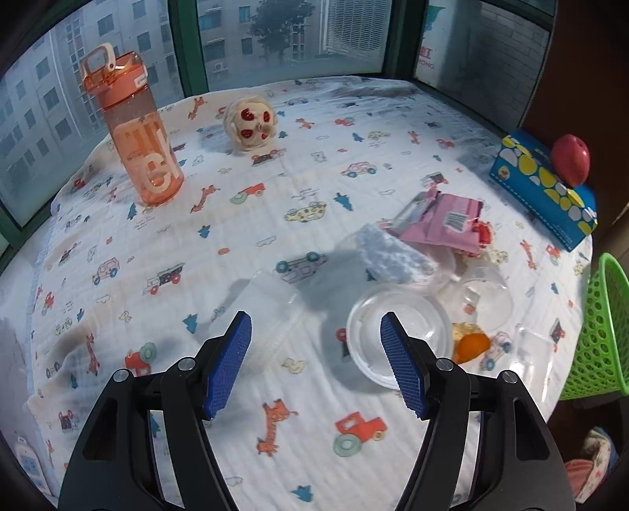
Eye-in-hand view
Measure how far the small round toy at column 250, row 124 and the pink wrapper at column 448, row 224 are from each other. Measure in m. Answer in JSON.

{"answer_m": 0.286}

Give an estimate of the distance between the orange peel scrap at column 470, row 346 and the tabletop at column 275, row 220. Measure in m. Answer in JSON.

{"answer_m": 0.234}

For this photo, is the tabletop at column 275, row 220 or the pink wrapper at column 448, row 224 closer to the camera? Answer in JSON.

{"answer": "pink wrapper"}

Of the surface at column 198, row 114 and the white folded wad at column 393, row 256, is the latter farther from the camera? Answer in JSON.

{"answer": false}

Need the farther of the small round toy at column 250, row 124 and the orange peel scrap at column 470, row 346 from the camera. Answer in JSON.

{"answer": "small round toy"}

